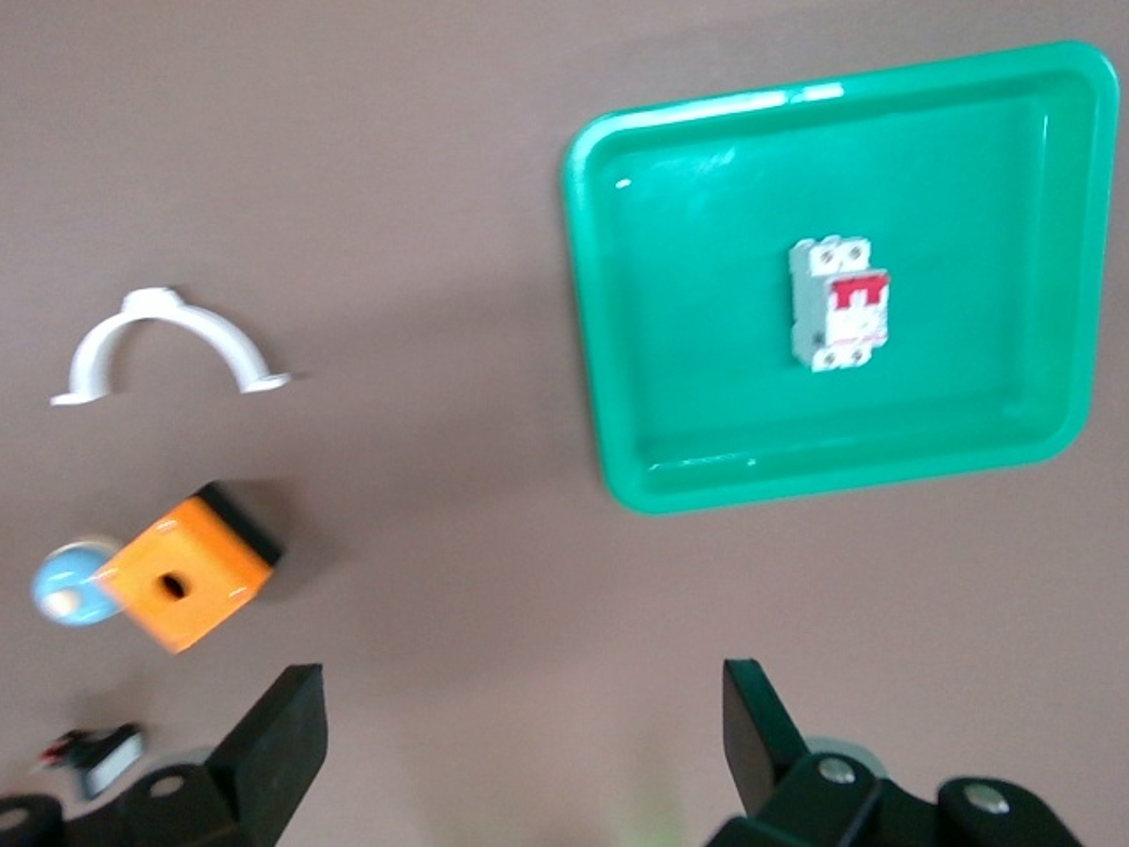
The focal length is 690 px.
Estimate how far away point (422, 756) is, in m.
0.580
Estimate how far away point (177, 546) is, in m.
0.443
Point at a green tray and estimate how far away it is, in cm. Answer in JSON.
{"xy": [971, 166], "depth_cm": 43.6}
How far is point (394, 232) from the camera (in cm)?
44.4
